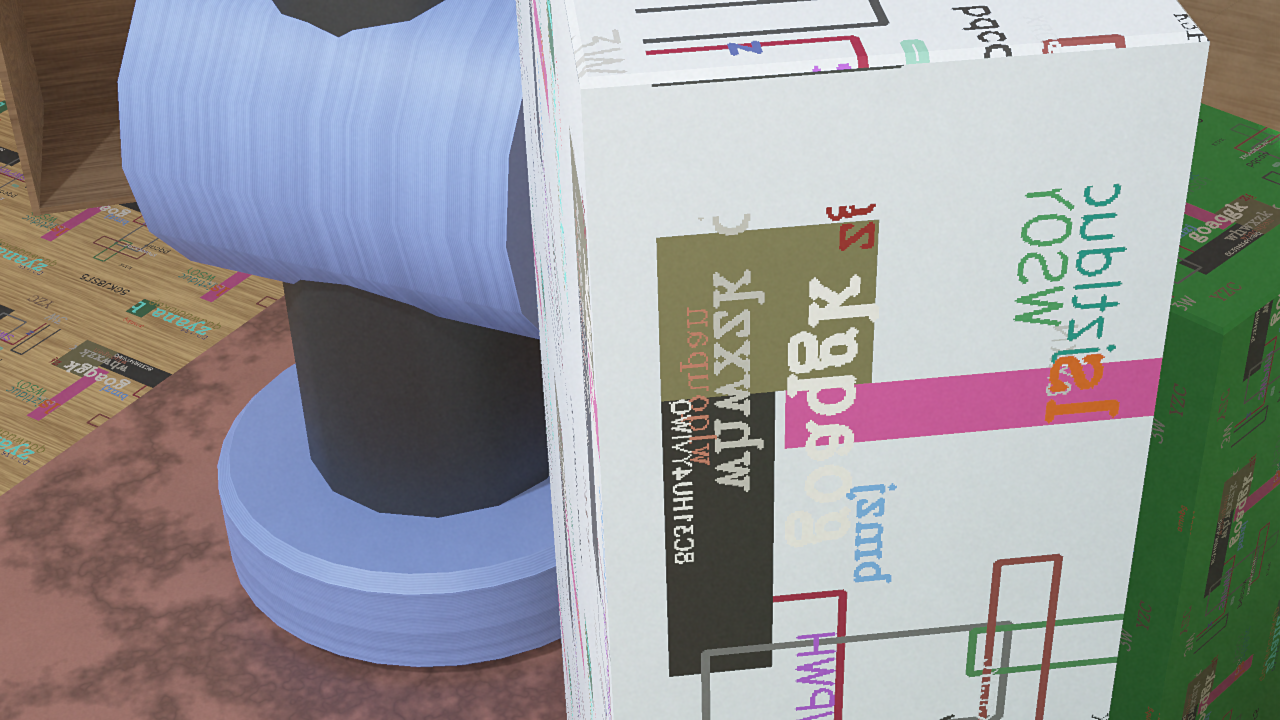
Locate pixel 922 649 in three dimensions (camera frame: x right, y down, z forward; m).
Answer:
(0.033, 0.034, 0.227)

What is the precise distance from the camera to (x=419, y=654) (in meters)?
0.548

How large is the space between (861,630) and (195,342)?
5.729 feet

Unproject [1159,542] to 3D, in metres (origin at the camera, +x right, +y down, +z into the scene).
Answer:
(0.097, 0.034, 0.364)

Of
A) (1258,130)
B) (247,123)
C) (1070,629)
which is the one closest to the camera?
(1070,629)

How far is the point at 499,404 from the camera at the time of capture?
1.775 ft

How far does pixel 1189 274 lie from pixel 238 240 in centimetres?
26.0

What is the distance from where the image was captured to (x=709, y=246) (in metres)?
0.193

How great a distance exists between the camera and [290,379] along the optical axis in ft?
2.011

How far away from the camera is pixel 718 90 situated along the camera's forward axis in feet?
0.600

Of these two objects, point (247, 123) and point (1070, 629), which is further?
point (247, 123)

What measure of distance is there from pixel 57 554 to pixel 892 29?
46.9 centimetres

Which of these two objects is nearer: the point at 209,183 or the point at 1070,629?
the point at 1070,629

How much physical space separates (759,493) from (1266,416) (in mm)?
181

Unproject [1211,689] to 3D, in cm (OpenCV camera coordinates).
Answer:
(11.6, 6.7, 40.0)

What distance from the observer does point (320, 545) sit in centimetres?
54.7

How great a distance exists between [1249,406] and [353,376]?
0.259m

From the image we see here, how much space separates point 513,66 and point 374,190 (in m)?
0.048

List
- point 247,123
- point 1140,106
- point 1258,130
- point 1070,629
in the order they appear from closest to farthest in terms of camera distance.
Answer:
point 1140,106
point 1070,629
point 1258,130
point 247,123

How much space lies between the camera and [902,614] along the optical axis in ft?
0.734

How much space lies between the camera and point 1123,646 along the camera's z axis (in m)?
0.384

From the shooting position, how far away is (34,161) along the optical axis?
84.01 inches
